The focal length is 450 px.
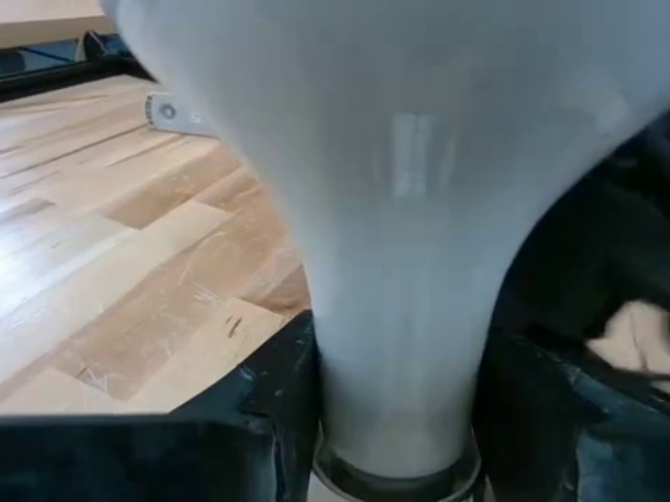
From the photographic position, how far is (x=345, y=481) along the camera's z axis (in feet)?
0.29

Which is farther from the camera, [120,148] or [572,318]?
[120,148]

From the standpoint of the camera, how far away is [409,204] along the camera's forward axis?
62 mm

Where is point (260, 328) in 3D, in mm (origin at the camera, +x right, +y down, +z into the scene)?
(-43, 45, 262)

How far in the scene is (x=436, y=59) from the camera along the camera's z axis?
0.05 m

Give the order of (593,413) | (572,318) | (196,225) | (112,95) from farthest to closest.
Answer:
(112,95), (196,225), (572,318), (593,413)

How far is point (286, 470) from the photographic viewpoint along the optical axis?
0.246 feet

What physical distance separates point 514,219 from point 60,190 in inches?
14.80

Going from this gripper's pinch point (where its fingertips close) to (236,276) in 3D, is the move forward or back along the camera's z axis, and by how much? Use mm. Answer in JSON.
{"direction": "forward", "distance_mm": 189}

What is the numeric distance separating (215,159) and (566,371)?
0.41m

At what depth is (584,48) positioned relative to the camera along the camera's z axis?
49 mm

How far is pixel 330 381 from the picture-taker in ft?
0.28

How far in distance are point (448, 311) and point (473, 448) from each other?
0.04m

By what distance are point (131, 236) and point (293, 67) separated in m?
0.30

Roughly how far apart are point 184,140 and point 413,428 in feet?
1.45

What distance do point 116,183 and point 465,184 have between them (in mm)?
374

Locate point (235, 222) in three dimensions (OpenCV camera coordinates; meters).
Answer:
(-0.077, -0.022, 0.351)

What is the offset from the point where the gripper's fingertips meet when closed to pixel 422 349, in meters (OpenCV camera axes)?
(0.003, -0.003, -0.034)

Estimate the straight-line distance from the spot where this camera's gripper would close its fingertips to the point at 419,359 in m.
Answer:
0.03

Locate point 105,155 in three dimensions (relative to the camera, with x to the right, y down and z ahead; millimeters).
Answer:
(-208, -87, 411)

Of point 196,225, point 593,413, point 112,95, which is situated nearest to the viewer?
point 593,413

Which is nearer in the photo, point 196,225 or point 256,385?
point 256,385

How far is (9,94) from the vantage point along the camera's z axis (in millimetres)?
483

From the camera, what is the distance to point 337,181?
0.204 ft

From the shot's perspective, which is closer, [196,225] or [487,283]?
[487,283]

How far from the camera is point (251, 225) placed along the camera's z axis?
35.3cm

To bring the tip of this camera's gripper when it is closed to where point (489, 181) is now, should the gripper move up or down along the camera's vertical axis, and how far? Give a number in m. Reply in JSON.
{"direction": "up", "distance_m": 0.029}
